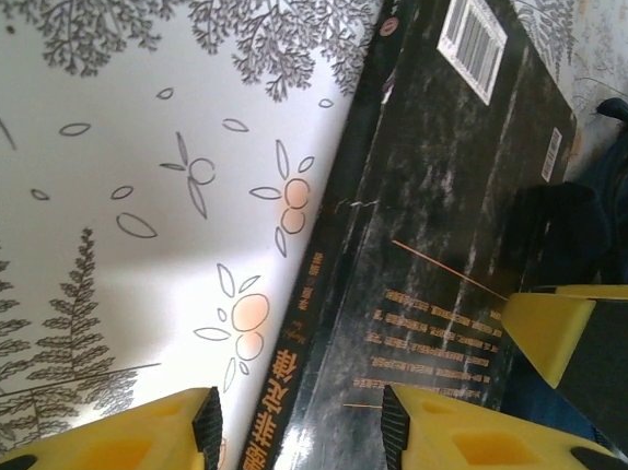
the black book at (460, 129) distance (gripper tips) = 0.111 meters
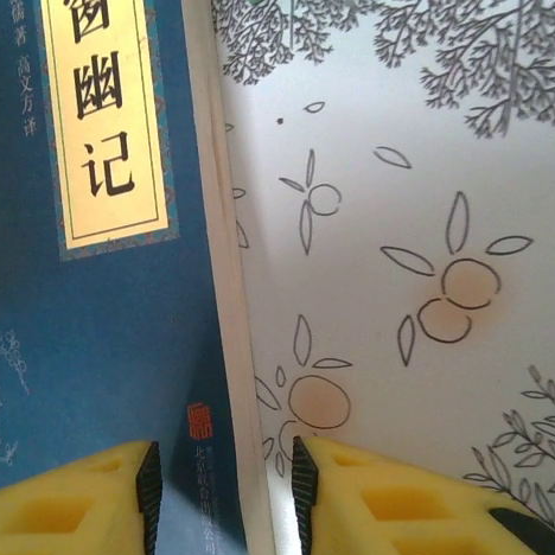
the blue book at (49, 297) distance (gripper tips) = 0.060 meters
